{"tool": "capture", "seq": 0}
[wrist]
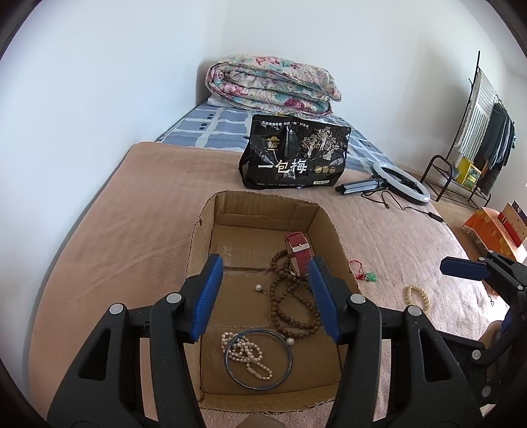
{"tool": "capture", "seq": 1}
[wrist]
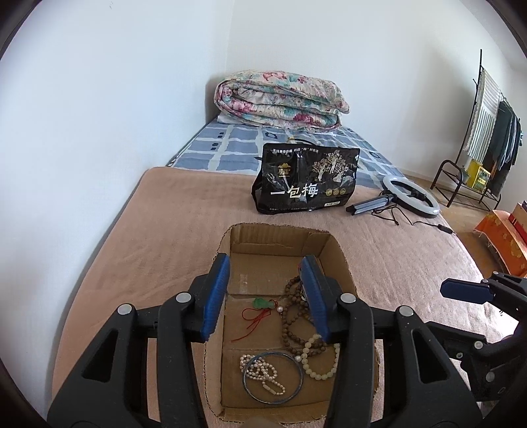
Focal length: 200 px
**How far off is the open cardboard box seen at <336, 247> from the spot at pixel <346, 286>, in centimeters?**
approx. 6.5 cm

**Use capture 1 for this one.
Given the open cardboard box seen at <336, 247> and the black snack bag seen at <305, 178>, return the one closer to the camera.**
the open cardboard box

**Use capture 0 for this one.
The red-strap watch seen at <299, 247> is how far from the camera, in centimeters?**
approx. 22.3 cm

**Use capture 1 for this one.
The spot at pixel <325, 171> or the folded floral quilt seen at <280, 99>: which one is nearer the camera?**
the spot at pixel <325, 171>

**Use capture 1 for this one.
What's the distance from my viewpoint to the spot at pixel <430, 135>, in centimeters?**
approx. 144.7 cm

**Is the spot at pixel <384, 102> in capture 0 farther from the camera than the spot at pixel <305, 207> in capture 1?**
yes

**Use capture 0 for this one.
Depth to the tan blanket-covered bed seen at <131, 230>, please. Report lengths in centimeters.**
approx. 26.4 cm

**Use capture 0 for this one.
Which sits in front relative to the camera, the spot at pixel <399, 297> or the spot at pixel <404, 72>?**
the spot at pixel <399, 297>

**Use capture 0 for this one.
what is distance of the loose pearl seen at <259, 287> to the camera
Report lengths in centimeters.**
approx. 23.9 cm

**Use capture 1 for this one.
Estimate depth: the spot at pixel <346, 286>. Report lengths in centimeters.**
approx. 24.5 cm

